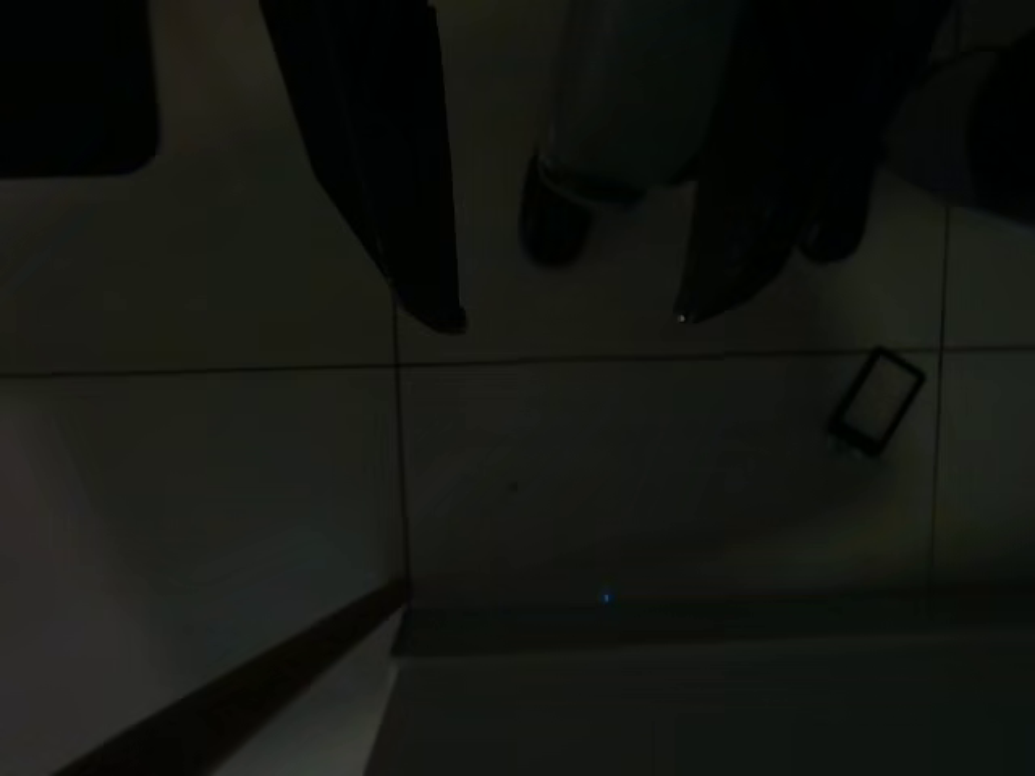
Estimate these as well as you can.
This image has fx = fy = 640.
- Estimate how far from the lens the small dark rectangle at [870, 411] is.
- around 697 mm
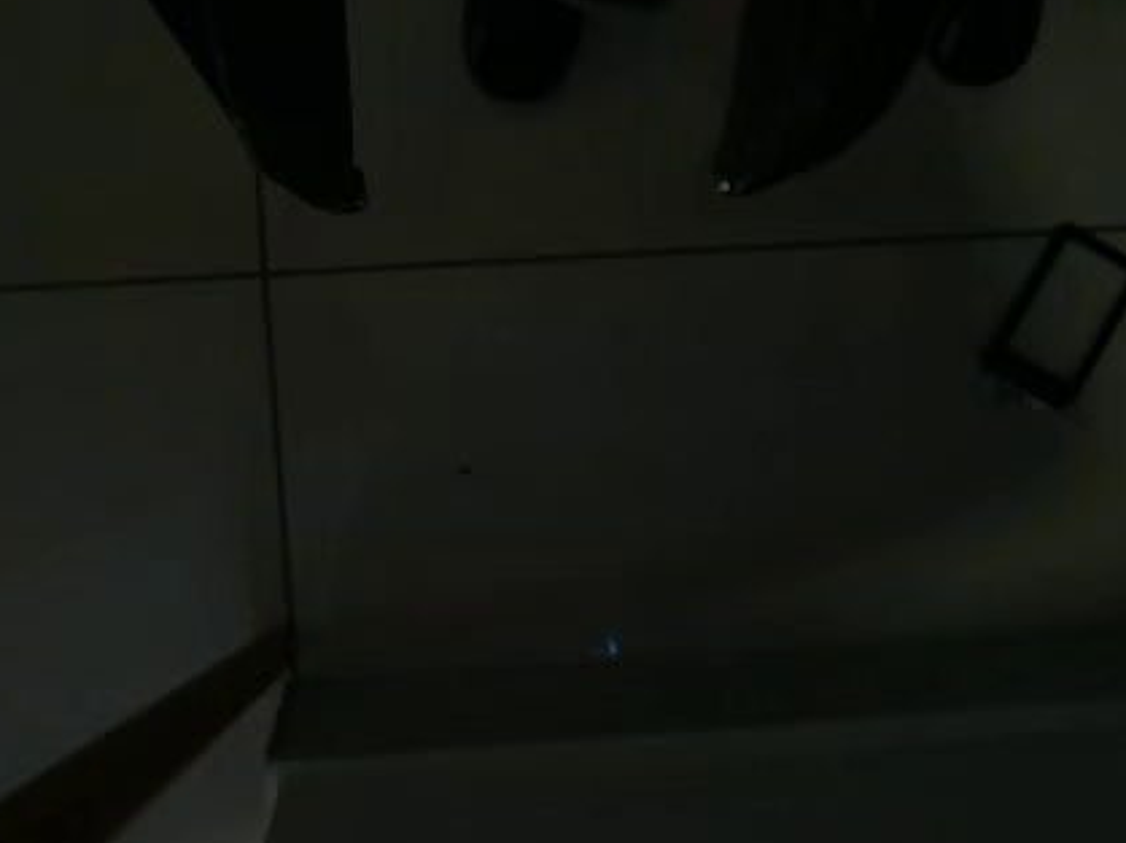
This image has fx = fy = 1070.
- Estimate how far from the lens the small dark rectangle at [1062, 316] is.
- around 694 mm
